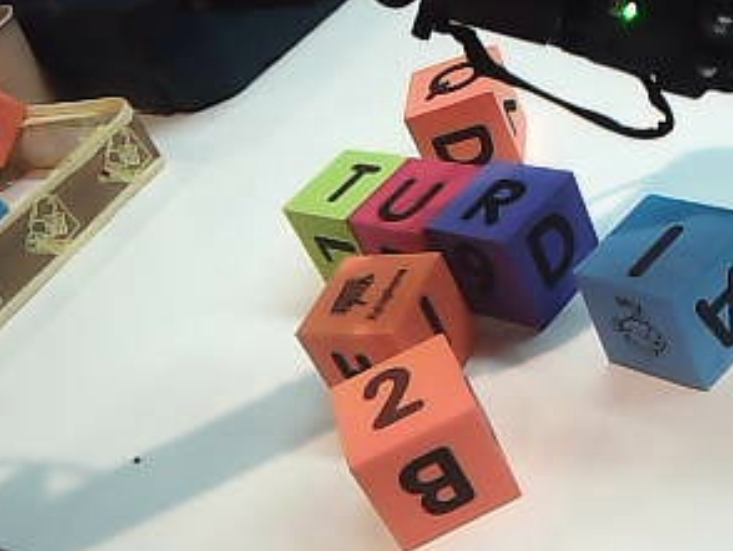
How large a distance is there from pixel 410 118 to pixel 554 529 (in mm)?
266

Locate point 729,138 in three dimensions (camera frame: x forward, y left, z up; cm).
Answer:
(54.5, -17.7, 6.7)

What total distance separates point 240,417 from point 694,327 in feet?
0.752

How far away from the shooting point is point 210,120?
84.4 cm

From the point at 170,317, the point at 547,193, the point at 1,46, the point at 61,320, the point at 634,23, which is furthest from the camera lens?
the point at 1,46

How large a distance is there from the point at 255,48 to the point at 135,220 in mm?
178

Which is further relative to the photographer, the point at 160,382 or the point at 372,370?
the point at 160,382

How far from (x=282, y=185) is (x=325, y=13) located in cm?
24.0

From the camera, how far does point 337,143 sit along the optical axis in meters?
0.726

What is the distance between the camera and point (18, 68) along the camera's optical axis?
0.923 m

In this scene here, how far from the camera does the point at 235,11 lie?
360 mm

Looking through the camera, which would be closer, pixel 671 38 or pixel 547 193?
pixel 671 38

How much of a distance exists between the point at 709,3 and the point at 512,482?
182 mm

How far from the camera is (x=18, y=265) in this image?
735 mm

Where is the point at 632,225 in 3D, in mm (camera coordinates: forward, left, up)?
(442, -105, 20)

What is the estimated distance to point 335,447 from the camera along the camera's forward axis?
495mm

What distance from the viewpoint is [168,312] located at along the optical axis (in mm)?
649

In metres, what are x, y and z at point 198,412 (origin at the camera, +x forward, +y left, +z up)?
(0.561, 0.082, -0.067)

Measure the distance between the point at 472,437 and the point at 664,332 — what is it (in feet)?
0.273

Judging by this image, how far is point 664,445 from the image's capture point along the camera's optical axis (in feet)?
1.345

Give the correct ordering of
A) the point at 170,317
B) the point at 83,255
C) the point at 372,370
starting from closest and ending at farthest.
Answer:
the point at 372,370, the point at 170,317, the point at 83,255

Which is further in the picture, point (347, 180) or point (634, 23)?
point (347, 180)

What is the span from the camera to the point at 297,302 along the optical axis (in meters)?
0.601
